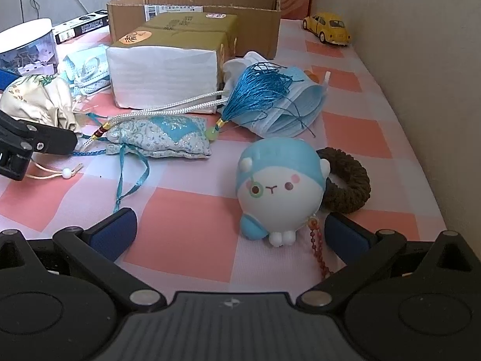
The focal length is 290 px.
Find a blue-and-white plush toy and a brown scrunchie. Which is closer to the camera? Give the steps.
Blue-and-white plush toy: pixel (281, 173), depth ≈ 13.0 cm
Brown scrunchie: pixel (349, 199), depth ≈ 15.6 cm
Depths: 13.0 < 15.6
Answer: blue-and-white plush toy
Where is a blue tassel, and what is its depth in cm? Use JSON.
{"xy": [260, 86], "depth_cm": 20.4}
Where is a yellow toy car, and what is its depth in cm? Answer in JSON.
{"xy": [331, 30], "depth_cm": 41.9}
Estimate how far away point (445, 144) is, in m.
0.18
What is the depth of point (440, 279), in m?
0.05
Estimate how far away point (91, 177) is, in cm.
18.1
